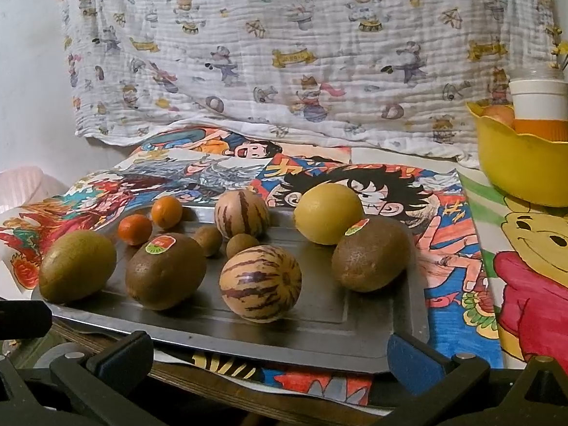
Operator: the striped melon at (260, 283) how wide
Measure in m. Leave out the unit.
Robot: 0.05
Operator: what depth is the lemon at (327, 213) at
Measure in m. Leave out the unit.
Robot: 0.31
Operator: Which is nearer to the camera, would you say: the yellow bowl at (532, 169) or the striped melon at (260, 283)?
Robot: striped melon
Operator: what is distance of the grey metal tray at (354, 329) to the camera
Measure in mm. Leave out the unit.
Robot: 234
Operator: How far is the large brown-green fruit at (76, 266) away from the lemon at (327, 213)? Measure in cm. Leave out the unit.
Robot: 21
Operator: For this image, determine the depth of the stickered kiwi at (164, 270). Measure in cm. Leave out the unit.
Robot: 24
